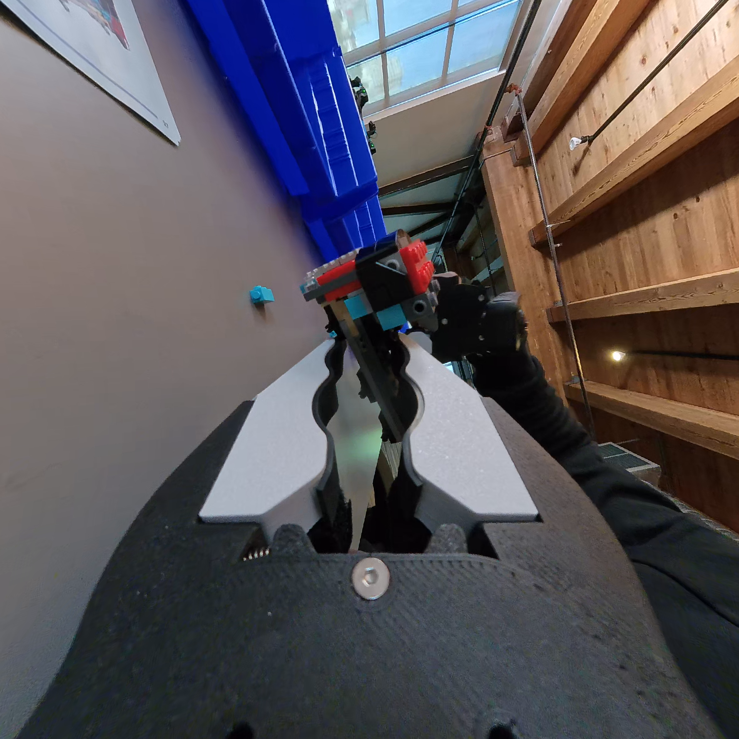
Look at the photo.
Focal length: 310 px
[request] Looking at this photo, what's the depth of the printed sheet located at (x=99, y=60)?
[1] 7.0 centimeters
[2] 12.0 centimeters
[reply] 2
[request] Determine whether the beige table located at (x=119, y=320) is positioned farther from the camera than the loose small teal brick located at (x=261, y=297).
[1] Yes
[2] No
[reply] 2
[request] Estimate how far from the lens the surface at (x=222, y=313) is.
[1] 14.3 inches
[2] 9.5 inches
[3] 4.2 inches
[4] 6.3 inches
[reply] 4
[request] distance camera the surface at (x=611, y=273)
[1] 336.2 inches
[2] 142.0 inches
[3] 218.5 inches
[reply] 2
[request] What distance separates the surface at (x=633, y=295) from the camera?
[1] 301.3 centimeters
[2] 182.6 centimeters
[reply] 1
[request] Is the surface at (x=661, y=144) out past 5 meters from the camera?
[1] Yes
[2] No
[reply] 2
